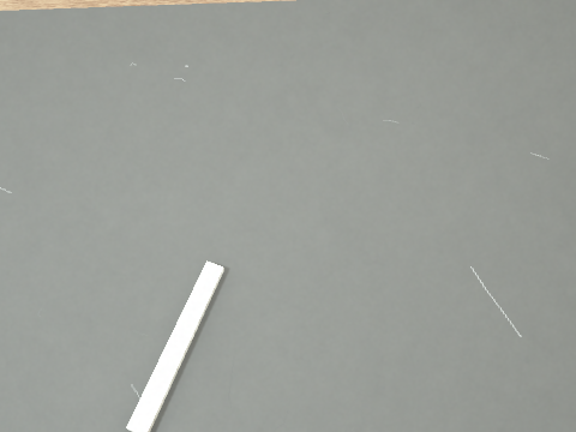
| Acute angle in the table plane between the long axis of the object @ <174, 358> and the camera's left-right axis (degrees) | 71 degrees |
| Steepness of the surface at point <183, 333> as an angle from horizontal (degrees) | 0 degrees |
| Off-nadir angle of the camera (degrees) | 32 degrees |
